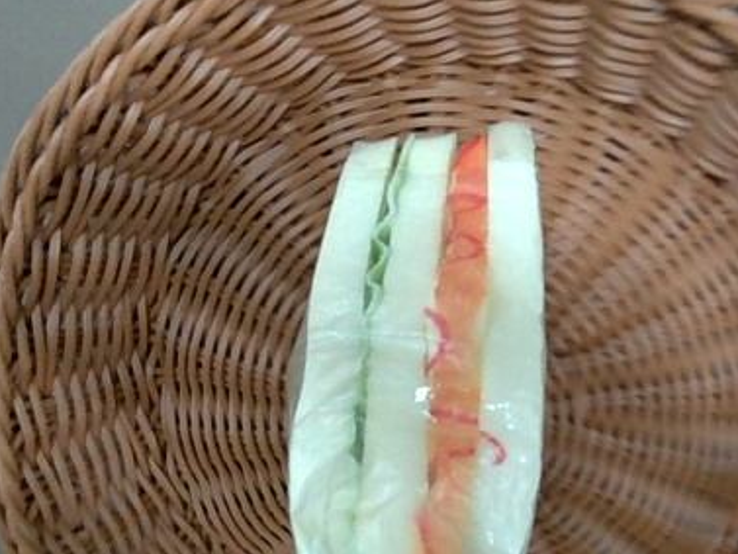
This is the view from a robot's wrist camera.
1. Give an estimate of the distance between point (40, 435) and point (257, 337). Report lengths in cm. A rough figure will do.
7 centimeters
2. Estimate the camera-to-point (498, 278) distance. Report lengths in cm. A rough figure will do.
15 centimeters
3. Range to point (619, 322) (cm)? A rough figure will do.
24 centimeters
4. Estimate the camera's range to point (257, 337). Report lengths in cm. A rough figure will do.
26 centimeters
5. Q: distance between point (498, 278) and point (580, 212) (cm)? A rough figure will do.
10 centimeters
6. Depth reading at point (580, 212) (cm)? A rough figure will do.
23 centimeters
